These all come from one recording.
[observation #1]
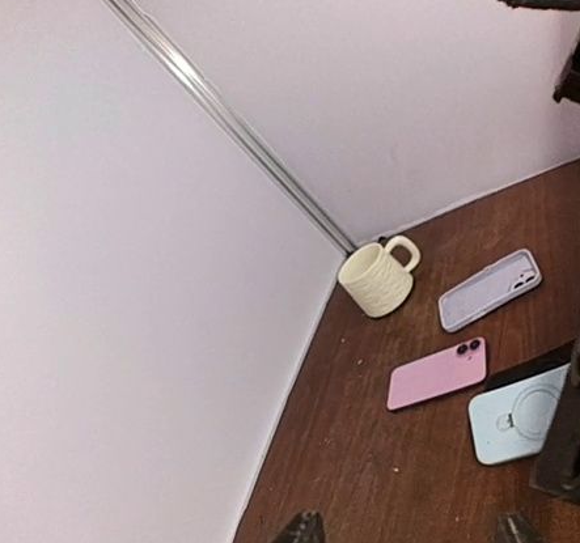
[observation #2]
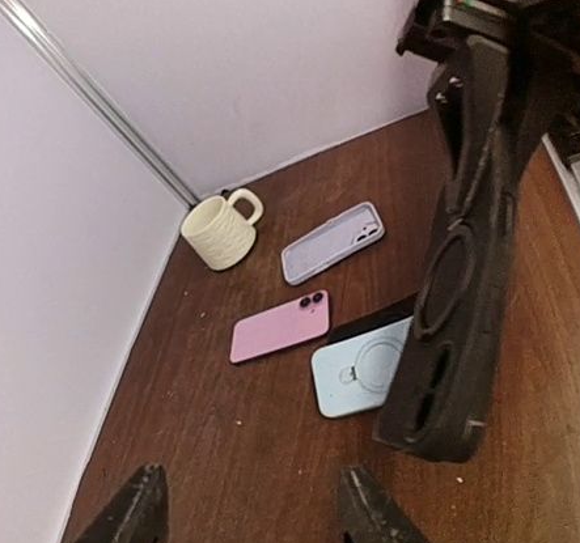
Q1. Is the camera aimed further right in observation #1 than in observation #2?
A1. no

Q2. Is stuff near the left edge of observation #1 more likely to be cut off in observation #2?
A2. yes

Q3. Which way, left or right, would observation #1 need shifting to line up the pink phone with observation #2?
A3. left

